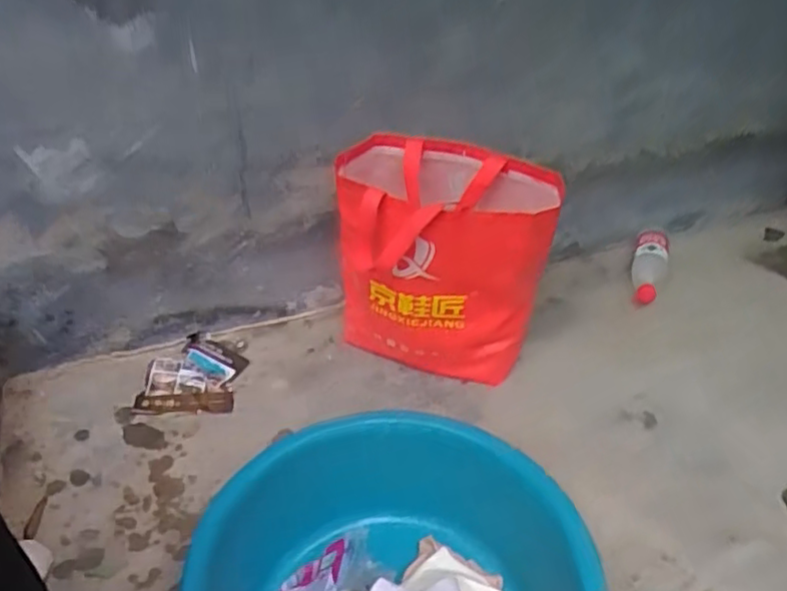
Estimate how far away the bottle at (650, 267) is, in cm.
122.0
